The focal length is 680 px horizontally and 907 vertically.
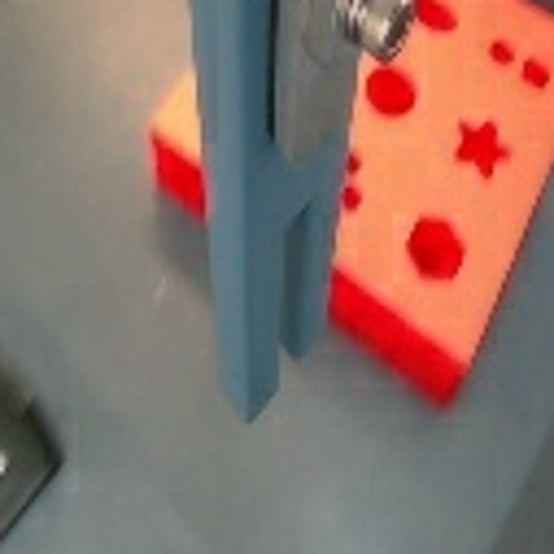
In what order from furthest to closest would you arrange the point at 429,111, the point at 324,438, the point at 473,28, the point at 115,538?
the point at 473,28, the point at 429,111, the point at 324,438, the point at 115,538

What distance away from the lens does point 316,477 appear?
0.414 metres

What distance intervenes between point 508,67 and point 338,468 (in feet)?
0.791

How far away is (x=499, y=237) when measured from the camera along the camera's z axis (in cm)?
42.4

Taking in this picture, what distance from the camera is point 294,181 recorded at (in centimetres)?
17.1

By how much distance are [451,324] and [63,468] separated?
9.33 inches

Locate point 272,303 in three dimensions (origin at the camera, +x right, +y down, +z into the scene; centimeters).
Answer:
(-0.1, 0.6, 20.1)

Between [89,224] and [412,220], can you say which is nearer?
[412,220]

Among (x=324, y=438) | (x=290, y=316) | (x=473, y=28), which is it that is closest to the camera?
(x=290, y=316)

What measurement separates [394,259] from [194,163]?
0.134 m

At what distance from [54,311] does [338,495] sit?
20.1cm

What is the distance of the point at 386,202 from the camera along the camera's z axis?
0.429 meters

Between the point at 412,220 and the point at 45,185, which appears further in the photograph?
the point at 45,185

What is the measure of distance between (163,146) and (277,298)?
0.265m

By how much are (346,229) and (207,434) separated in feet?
0.416

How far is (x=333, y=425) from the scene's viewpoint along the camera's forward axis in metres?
0.426

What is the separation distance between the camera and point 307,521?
40.4cm

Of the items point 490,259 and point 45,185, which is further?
point 45,185

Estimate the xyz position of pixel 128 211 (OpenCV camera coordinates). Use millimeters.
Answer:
(-105, -35, 476)

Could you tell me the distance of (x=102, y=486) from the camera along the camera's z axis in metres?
0.403

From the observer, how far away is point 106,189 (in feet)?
1.580

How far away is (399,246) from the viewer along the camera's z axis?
417mm

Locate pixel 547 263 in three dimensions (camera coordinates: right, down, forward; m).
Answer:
(0.186, -0.007, 0.479)
